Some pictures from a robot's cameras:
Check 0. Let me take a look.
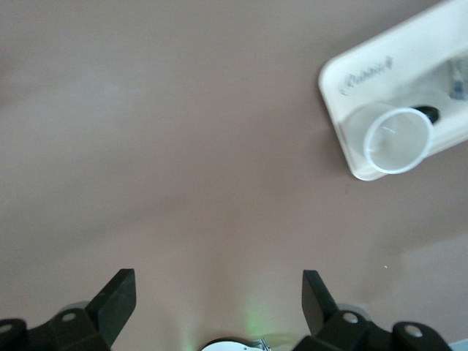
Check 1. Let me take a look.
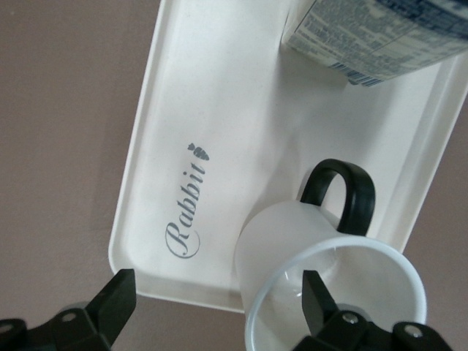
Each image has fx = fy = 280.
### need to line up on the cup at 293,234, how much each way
Right 4.1 cm and up 3.3 cm.

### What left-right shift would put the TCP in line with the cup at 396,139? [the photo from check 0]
Right 27.6 cm.

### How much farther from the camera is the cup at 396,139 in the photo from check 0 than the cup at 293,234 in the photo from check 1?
31.8 cm.

